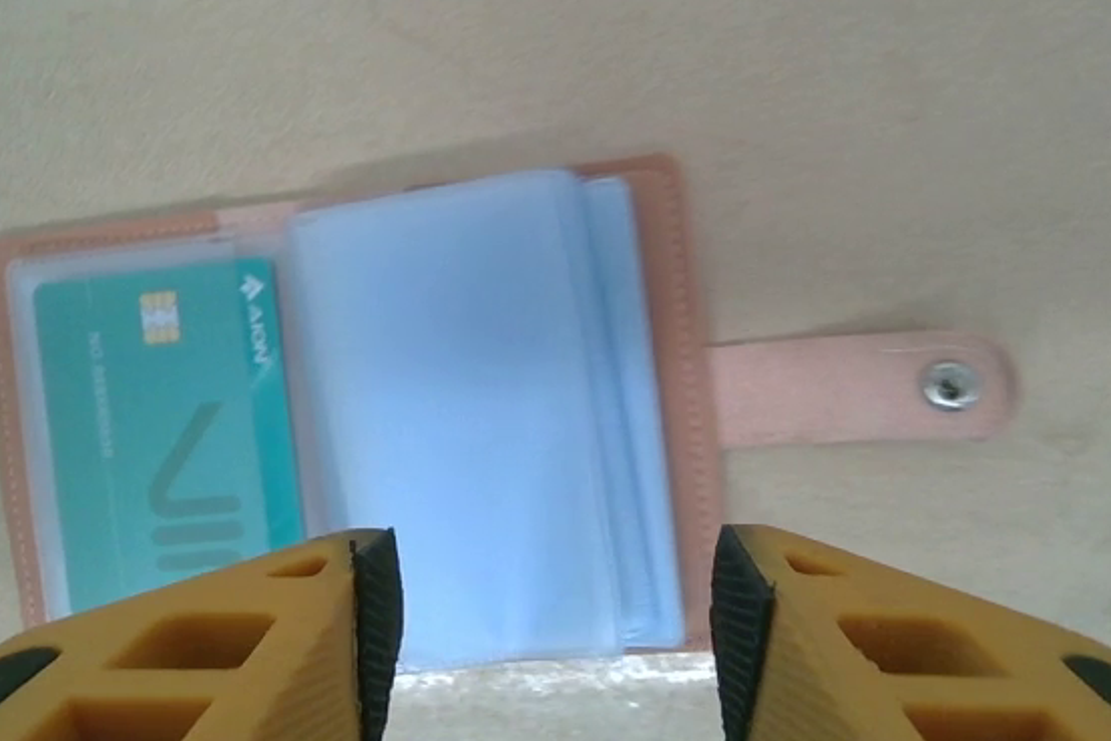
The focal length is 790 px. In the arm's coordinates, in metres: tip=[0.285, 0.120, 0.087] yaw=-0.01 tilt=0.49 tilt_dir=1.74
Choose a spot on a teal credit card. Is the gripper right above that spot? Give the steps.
Teal credit card: at (155, 424)
Going straight down, the gripper lands at: (590, 448)
Gap right in the image ≈ -0.094 m
Gap up in the image ≈ 0.003 m
Image right, in the arm's axes = (cos(yaw), sin(yaw)) = (cos(-0.01), sin(-0.01)) = (1.000, -0.010)
Image up, in the arm's axes = (-sin(yaw), cos(yaw)) = (0.010, 1.000)
Move = gap right × image right + gap up × image up = -0.094 × (1.000, -0.010) + 0.003 × (0.010, 1.000) = (-0.094, 0.004) m
Goal = tip + move = (0.285, 0.120) + (-0.094, 0.004) = (0.191, 0.124) m
Length of the move = √((-0.094)² + 0.004²) = 0.094 m
Lined up (within 0.02 m)? 0.094 ≥ 0.02, so no
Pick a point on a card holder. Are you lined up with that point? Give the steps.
Card holder: at (676, 402)
Going straight down, the gripper lands at: (590, 448)
Gap right in the image ≈ 0.017 m
Gap up in the image ≈ 0.008 m
Image right, in the arm's axes = (cos(yaw), sin(yaw)) = (cos(-0.01), sin(-0.01)) = (1.000, -0.010)
Image up, in the arm's axes = (-sin(yaw), cos(yaw)) = (0.010, 1.000)
Move = gap right × image right + gap up × image up = 0.017 × (1.000, -0.010) + 0.008 × (0.010, 1.000) = (0.017, 0.008) m
Goal = tip + move = (0.285, 0.120) + (0.017, 0.008) = (0.302, 0.128) m
Length of the move = √(0.017² + 0.008²) = 0.019 m
Lined up (within 0.02 m)? 0.019 < 0.02, so yes
